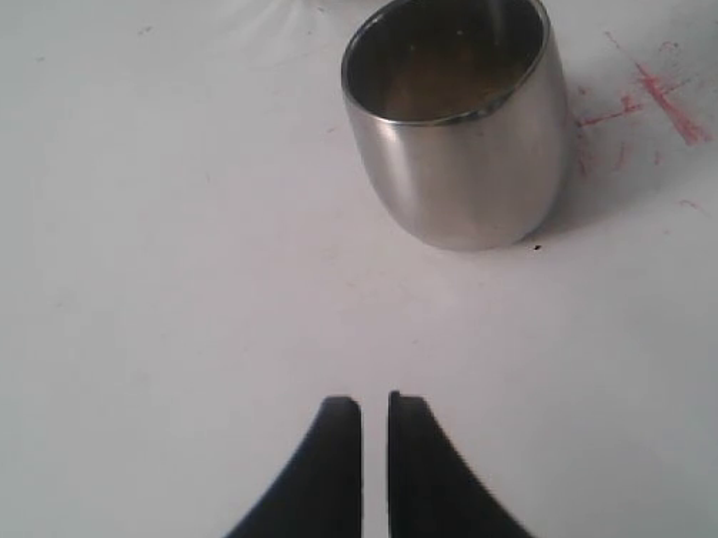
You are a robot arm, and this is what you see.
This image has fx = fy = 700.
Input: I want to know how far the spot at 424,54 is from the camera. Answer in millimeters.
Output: The depth is 367 mm.
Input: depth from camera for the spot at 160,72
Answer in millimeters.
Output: I'd estimate 532 mm.
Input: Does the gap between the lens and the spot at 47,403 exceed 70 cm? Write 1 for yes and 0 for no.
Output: 0
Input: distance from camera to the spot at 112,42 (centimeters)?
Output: Estimated at 57.8 cm.
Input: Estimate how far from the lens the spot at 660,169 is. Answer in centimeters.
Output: The camera is 35.2 cm from the spot at 660,169.
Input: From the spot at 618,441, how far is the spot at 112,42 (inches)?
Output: The distance is about 19.6 in.
